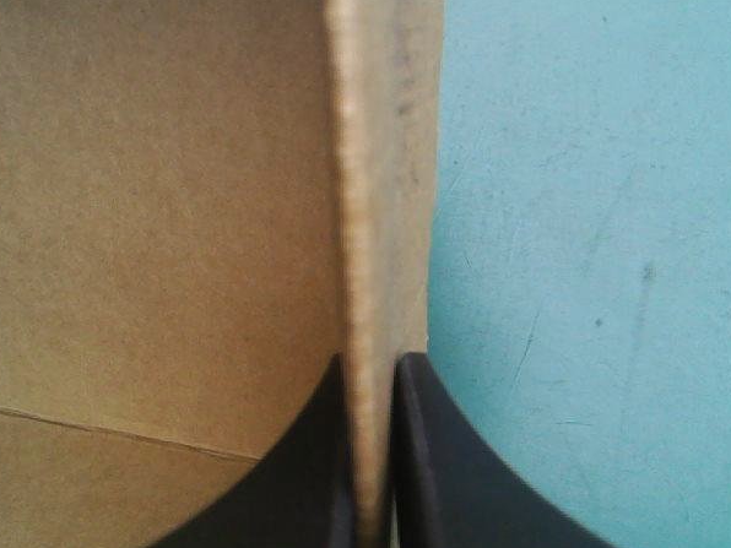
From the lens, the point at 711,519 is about 312 mm away.
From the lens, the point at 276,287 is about 184 mm away.
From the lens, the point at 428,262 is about 340 mm away.
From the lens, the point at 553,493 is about 322 mm away.
